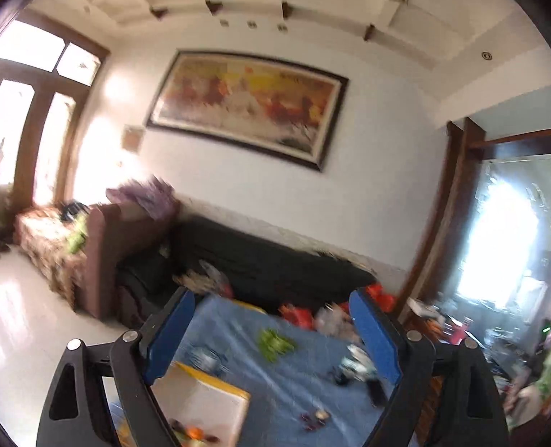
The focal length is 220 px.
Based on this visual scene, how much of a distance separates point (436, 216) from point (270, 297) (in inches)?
62.69

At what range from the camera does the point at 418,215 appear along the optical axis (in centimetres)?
184.4

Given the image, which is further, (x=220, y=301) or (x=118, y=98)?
(x=118, y=98)

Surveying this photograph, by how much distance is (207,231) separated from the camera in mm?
1854

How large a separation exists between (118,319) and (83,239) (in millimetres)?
728

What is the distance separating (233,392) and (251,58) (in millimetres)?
2526

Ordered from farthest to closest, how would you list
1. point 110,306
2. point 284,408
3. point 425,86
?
point 425,86, point 110,306, point 284,408

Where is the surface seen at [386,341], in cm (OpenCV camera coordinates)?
(4.8, 5.0, 7.7)

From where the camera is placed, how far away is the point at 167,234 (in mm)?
1785

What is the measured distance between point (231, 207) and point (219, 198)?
0.147 metres

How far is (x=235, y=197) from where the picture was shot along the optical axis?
1999 mm

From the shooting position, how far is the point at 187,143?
77.02 inches

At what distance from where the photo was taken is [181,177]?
2014 millimetres

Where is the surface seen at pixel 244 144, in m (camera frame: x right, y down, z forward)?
(-0.276, -0.723, 1.913)

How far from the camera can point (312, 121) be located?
183.3 cm

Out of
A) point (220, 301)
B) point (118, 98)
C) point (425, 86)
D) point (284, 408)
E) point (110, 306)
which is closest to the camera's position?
point (284, 408)

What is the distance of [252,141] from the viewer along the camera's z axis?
1904 mm

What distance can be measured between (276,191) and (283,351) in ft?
4.706

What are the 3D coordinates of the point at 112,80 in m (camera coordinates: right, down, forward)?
(-2.169, -1.955, 1.889)

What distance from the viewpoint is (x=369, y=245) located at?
1.947 meters

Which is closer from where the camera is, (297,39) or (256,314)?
(256,314)

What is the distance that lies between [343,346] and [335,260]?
1.103 meters
